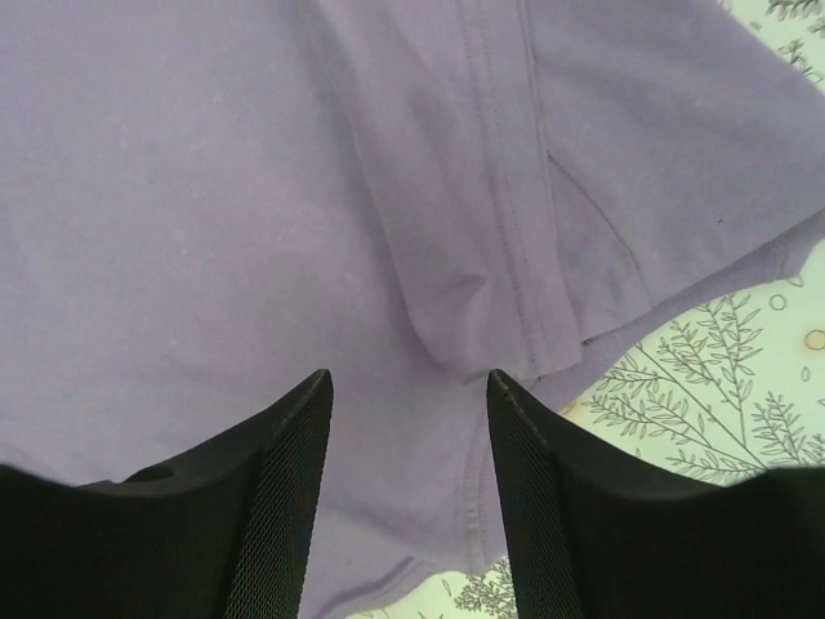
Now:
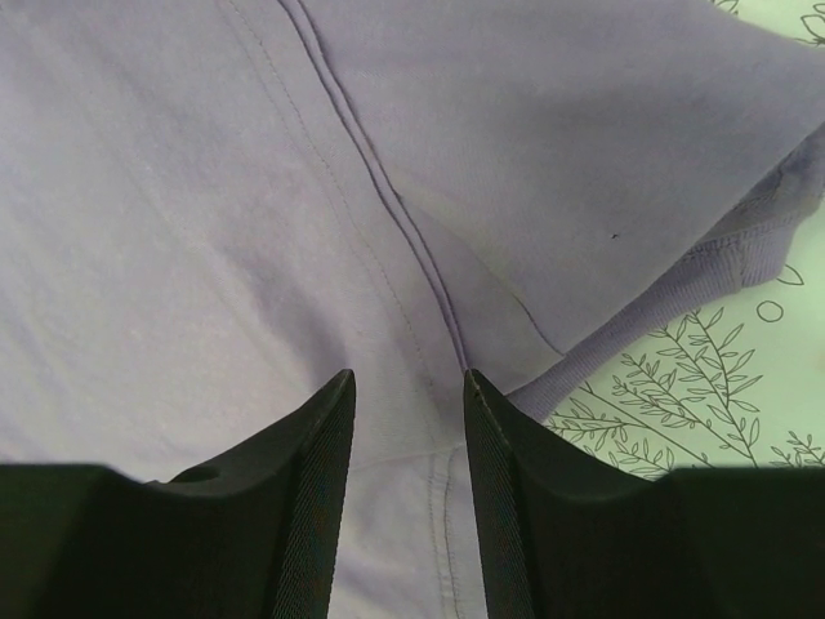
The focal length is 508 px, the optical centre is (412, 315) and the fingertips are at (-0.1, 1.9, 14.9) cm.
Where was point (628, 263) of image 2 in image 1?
[721, 244]
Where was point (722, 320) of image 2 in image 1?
[747, 304]
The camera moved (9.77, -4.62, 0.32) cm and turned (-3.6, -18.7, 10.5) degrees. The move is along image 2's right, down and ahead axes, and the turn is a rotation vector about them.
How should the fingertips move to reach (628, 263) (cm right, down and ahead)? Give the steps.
Same point in image 1: (721, 244)
Lens distortion: small
With the camera's turn undone = (721, 244) rotated by (3.6, 18.7, -10.5) degrees = (994, 89)
Disparity in x = 994 - 628 = 366 px
Pixels from centre = 994 - 412 = 582 px
Depth = (focal length * move right - pixels from centre * move ahead) / disparity = (508 * 9.77 - 582 * 0.32) / 366 = (4963.16 - 186.24) / 366 = 4776.92 / 366 = 13.1 cm
Right of the camera = (x - centre x) * depth / focal length = (628 - 412) * 13.1 / 508 = 5.6 cm
Down from the camera = (y - centre y) * depth / focal length = (263 - 315) * 13.1 / 508 = -1.3 cm
Offset = (right, down, depth) - fingertips = (5.6, -1.3, 13.1) - (-0.1, 1.9, 14.9) = (5.7, -3.2, -1.8) cm
Is that point where the fingertips would close? no
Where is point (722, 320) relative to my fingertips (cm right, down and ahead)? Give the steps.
Same point in image 1: (747, 304)
Lens distortion: small
With the camera's turn undone = (747, 304) rotated by (3.6, 18.7, -10.5) degrees = (1053, 160)
Disparity in x = 1053 - 722 = 331 px
Pixels from centre = 1053 - 412 = 641 px
Depth = (focal length * move right - pixels from centre * move ahead) / disparity = (508 * 9.77 - 641 * 0.32) / 331 = (4963.16 - 205.12) / 331 = 4758.04 / 331 = 14.4 cm
Right of the camera = (x - centre x) * depth / focal length = (722 - 412) * 14.4 / 508 = 8.8 cm
Down from the camera = (y - centre y) * depth / focal length = (320 - 315) * 14.4 / 508 = 0.1 cm
Offset = (right, down, depth) - fingertips = (8.8, 0.1, 14.4) - (-0.1, 1.9, 14.9) = (8.9, -1.8, -0.5) cm
Is that point where the fingertips would close? no
